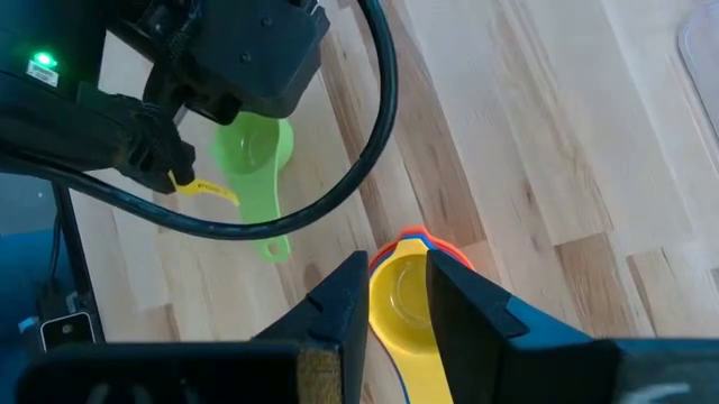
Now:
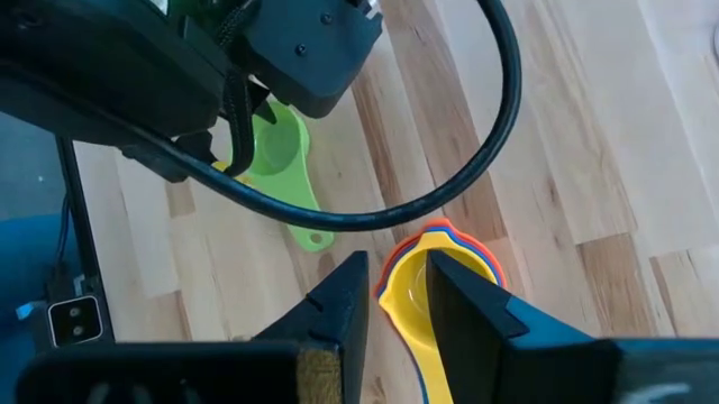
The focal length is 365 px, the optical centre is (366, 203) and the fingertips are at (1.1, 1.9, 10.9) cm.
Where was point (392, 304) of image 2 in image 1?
[373, 312]
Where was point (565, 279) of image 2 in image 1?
[544, 281]
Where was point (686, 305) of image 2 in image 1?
[664, 302]
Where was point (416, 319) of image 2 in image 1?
[398, 326]
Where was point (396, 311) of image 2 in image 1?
[376, 318]
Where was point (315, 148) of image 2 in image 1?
[296, 158]
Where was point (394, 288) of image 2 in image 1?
[375, 296]
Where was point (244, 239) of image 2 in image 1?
[231, 252]
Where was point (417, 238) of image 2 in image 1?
[394, 246]
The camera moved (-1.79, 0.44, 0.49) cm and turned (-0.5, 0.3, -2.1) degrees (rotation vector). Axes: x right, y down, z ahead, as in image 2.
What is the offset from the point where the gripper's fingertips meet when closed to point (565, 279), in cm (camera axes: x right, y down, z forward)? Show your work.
In image 1: (544, 281)
Lens distortion: small
Corrected for the turn = (544, 281) rotated by (0.5, -0.3, 2.1) degrees = (538, 284)
Disparity in x = 538 − 565 = -27 px
Pixels from centre = 538 − 366 = 172 px
Depth = (focal length × move right − pixels from centre × move ahead) ÷ disparity = (365 × (-1.79) − 172 × 0.49) ÷ (-27) = (-653.35 − 84.28) ÷ (-27) = -737.63 ÷ (-27) = 27.3 cm
Right of the camera ≈ 15.1 cm
Down from the camera ≈ 5.8 cm
From the fingertips = (right, down, depth) − fingertips = (15.1, 5.8, 27.3) − (1.1, 1.9, 10.9) = (14.0, 3.9, 16.4) cm
Between the fingers? no
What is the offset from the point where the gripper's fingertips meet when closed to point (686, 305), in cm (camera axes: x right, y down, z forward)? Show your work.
In image 1: (664, 302)
Lens distortion: small
Corrected for the turn = (664, 302) rotated by (0.5, -0.3, 2.1) degrees = (656, 309)
Disparity in x = 656 − 686 = -30 px
Pixels from centre = 656 − 366 = 290 px
Depth = (focal length × move right − pixels from centre × move ahead) ÷ disparity = (365 × (-1.79) − 290 × 0.49) ÷ (-30) = (-653.35 − 142.1) ÷ (-30) = -795.45 ÷ (-30) = 26.5 cm
Right of the camera ≈ 23.6 cm
Down from the camera ≈ 7.6 cm
From the fingertips = (right, down, depth) − fingertips = (23.6, 7.6, 26.5) − (1.1, 1.9, 10.9) = (22.5, 5.7, 15.6) cm
Between the fingers? no
